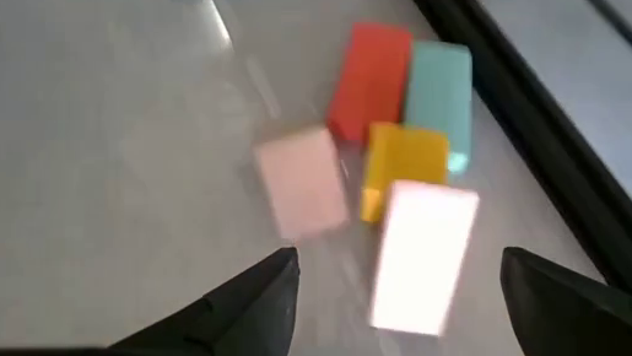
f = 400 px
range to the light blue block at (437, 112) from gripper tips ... 9 cm
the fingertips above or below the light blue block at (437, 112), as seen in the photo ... below
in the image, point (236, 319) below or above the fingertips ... below
